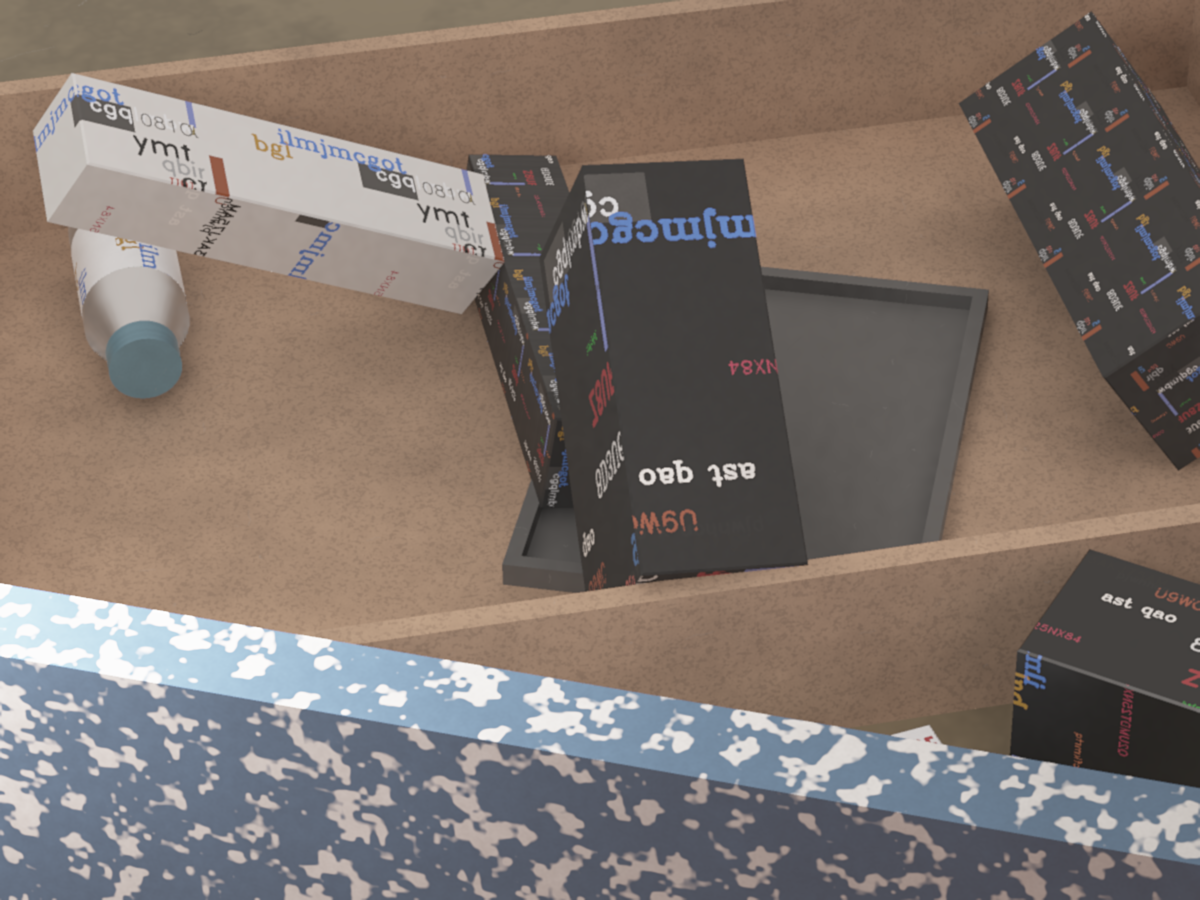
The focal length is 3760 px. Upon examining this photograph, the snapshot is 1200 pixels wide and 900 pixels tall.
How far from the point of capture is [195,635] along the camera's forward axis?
2.383ft

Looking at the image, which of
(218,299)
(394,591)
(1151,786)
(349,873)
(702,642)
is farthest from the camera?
(218,299)

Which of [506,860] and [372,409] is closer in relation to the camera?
[506,860]

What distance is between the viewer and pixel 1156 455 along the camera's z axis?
151.8cm

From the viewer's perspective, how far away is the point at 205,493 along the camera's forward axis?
1.507 meters

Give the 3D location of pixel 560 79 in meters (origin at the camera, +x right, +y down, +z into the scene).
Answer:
(-0.017, -0.164, 1.663)

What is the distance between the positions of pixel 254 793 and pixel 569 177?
977mm

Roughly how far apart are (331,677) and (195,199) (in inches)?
30.45

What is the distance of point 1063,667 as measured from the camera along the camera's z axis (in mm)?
1313

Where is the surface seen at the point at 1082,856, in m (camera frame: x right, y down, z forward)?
(0.087, 0.073, 0.679)

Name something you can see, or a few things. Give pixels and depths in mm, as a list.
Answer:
- box (668,376): 1366 mm

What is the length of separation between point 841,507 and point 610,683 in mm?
172

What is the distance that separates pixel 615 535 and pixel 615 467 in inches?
1.01

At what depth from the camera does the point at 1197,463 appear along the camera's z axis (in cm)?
151.3

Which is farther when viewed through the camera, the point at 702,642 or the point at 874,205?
the point at 874,205

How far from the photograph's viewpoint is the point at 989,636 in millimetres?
1382

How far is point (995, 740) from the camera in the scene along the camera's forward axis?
1.389m

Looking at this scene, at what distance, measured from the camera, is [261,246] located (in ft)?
4.922
